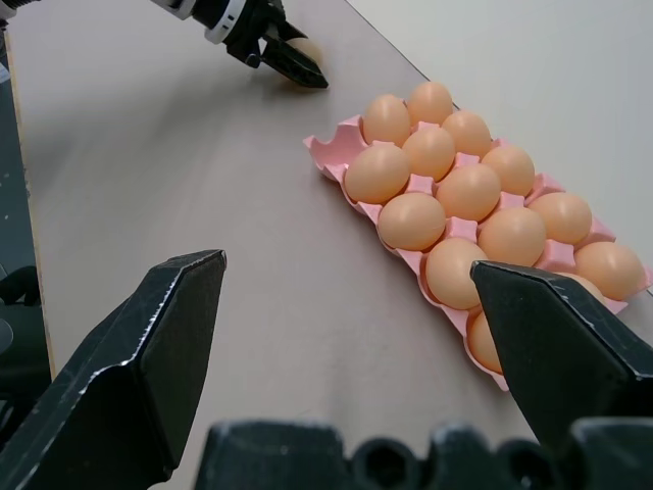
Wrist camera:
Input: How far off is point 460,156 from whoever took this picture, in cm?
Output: 30.7 cm
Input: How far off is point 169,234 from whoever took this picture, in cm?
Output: 30.5 cm
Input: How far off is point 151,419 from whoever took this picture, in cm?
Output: 6.1 cm
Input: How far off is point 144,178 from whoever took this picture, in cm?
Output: 34.1 cm
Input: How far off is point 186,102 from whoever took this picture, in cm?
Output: 40.4 cm
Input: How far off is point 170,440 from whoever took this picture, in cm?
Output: 6.5 cm
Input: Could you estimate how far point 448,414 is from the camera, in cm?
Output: 22.6 cm
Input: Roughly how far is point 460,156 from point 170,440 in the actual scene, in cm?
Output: 29.2 cm
